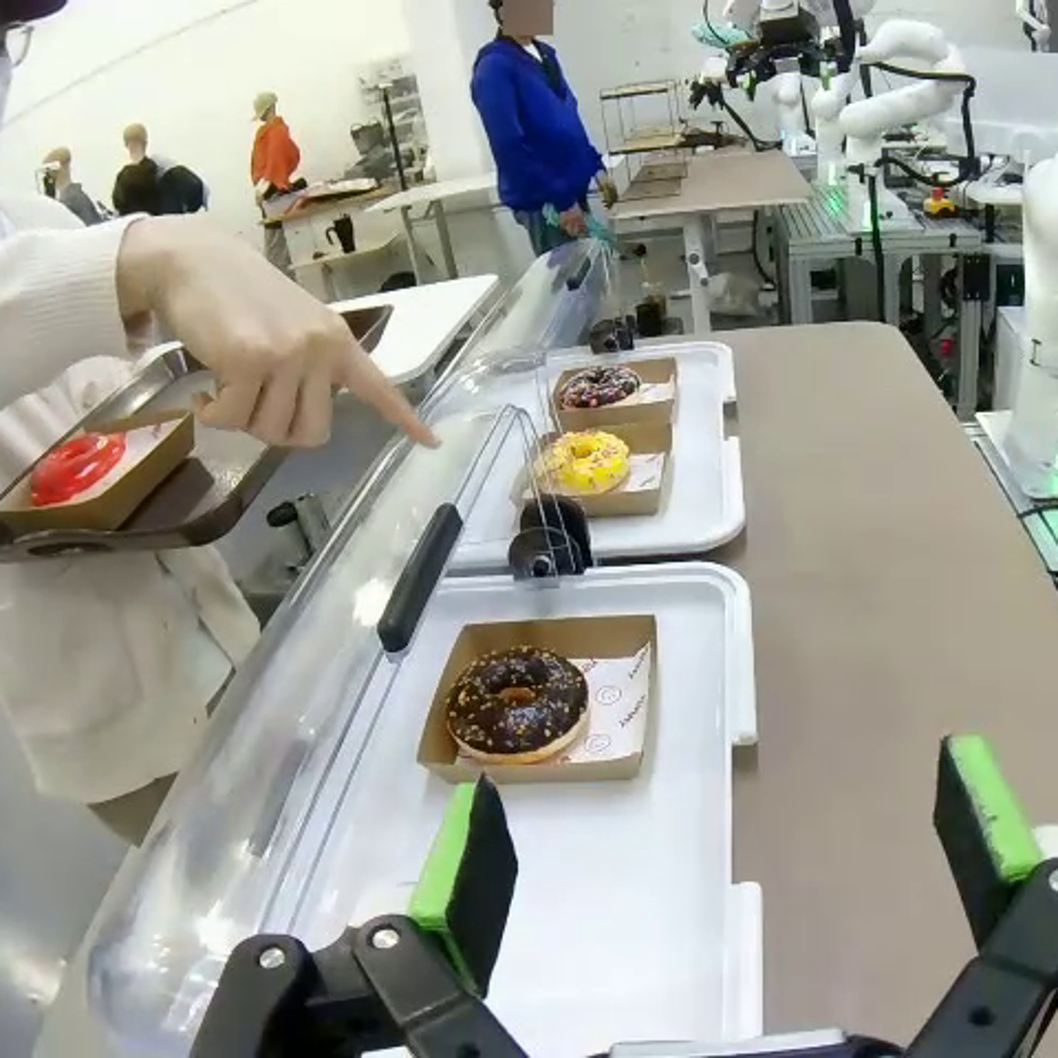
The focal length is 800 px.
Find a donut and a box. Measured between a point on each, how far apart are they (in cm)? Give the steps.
Donut: at (519, 704), depth: about 50.2 cm
Box: at (611, 649), depth: about 55.9 cm
Gap across the image: about 6.4 cm
Depth gap = 55.9 - 50.2 = 5.7 cm
Straight-line distance = sqrt(gap across the image^2 + depth gap^2) = sqrt(6.4^2 + 5.7^2) = 8.6 cm
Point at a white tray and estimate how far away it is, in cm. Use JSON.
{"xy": [631, 935], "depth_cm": 37.9}
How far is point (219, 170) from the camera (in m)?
4.470
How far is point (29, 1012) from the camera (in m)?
1.105
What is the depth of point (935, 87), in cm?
188.6
